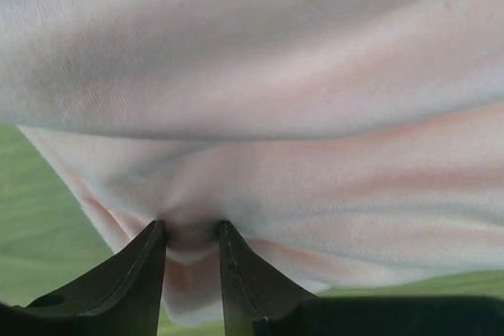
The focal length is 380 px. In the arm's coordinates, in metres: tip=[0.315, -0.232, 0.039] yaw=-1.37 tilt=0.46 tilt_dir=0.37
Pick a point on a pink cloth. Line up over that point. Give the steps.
Pink cloth: at (312, 97)
Spot straight below the gripper: (191, 227)
Error right in the image ≈ 0.042 m
Error up in the image ≈ 0.052 m
Image right, in the arm's axes = (cos(yaw), sin(yaw)) = (cos(-1.37), sin(-1.37)) = (0.199, -0.980)
Image up, in the arm's axes = (-sin(yaw), cos(yaw)) = (0.980, 0.199)
Move = error right × image right + error up × image up = 0.042 × (0.199, -0.980) + 0.052 × (0.980, 0.199) = (0.059, -0.031) m
New position = tip + move = (0.315, -0.232) + (0.059, -0.031) = (0.374, -0.263) m
Distance to move = √(0.059² + (-0.031)²) = 0.067 m
Lined up before moving (within 0.02 m)? 0.067 ≥ 0.02, so no
